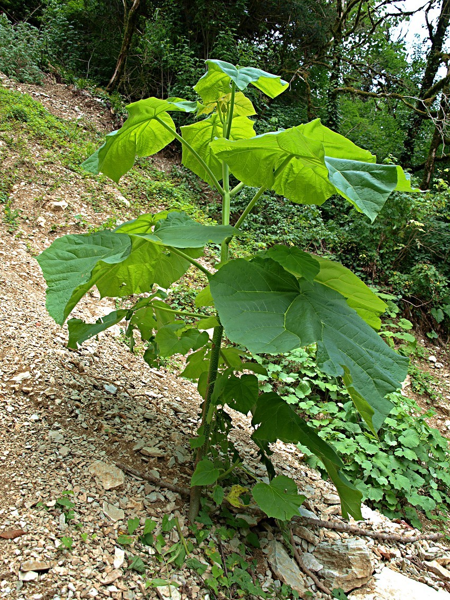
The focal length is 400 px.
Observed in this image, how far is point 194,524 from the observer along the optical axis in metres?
1.26

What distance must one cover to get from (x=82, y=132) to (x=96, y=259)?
4959 mm

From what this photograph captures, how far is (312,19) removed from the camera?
844 centimetres

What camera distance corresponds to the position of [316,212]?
5629mm

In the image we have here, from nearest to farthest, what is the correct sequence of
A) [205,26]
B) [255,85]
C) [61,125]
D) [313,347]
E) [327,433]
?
[255,85] < [327,433] < [313,347] < [61,125] < [205,26]

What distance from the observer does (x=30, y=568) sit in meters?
0.99

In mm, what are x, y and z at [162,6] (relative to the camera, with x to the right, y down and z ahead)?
(-1173, -5495, 7477)

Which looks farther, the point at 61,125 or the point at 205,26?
the point at 205,26

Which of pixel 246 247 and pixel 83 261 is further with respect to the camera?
pixel 246 247

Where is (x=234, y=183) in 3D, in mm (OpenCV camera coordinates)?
(115, -1367, 4691)

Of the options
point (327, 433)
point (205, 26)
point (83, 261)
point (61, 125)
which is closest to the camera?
point (83, 261)

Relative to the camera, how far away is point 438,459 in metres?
2.67

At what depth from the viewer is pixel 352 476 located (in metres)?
2.33

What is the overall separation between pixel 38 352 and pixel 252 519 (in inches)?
44.2

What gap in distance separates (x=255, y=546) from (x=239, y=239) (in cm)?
394

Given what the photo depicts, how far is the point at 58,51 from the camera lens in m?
7.17

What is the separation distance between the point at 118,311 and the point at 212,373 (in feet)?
1.28

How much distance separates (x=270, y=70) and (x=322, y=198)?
8.26m

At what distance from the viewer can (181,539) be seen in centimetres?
118

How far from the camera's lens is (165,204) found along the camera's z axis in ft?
15.5

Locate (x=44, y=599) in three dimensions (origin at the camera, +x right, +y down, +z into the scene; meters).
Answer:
(-0.42, 0.70, 0.94)

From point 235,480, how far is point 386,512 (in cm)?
126
